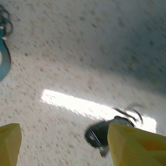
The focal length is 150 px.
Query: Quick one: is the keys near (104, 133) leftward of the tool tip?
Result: Nope.
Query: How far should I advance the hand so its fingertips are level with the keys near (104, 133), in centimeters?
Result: 3.2 centimeters.
